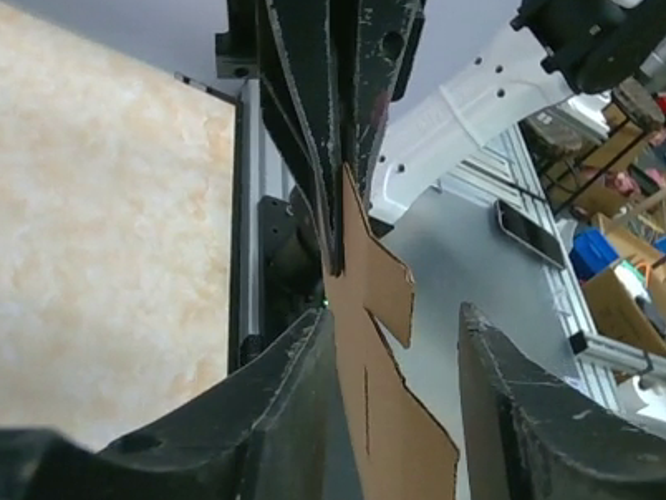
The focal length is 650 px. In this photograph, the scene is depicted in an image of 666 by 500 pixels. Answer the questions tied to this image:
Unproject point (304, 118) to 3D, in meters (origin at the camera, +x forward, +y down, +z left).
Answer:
(0.214, -0.043, 0.009)

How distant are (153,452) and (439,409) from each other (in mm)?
647

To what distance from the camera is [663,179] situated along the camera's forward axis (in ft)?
13.198

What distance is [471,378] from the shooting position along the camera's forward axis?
0.120 meters

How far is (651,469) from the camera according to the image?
3.9 cm

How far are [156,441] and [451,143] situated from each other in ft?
1.592

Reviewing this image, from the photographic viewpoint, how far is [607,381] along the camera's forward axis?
2.979 ft

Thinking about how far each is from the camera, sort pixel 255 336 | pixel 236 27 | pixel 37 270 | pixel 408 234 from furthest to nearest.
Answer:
pixel 408 234, pixel 255 336, pixel 37 270, pixel 236 27

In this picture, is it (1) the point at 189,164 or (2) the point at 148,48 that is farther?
(2) the point at 148,48

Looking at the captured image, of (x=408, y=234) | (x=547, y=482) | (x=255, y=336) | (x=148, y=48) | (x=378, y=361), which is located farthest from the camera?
(x=408, y=234)

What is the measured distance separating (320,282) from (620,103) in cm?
239.8

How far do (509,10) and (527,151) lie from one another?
461 millimetres

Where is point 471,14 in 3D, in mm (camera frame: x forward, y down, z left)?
(814, -304, -178)

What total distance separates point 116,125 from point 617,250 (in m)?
2.811

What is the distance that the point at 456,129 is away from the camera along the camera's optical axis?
0.528 meters

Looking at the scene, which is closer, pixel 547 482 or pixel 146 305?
pixel 547 482

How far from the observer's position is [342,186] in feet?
0.726

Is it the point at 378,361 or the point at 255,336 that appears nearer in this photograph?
the point at 378,361

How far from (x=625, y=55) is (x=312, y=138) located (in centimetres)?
36.7

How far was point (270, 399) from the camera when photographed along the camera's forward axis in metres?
0.092

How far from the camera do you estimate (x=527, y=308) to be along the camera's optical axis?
2.949 ft

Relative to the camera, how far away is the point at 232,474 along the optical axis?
6.5 cm

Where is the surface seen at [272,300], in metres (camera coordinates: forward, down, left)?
(0.635, 0.049, 0.057)
